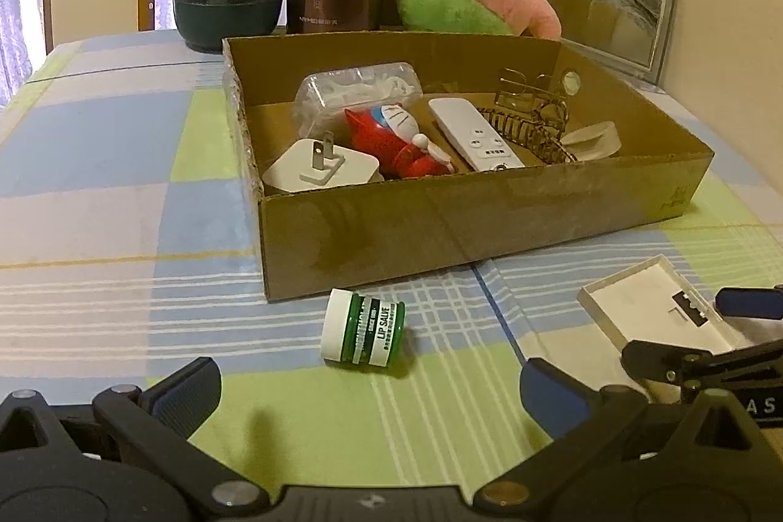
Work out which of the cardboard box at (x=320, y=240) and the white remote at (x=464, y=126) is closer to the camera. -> Pretty sure it's the cardboard box.
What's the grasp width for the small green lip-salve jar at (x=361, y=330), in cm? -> Just about 3.2 cm.
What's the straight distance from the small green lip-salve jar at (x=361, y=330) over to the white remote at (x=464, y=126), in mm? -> Approximately 208 mm.
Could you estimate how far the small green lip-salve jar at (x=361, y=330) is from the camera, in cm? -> It's about 18.5 cm away.
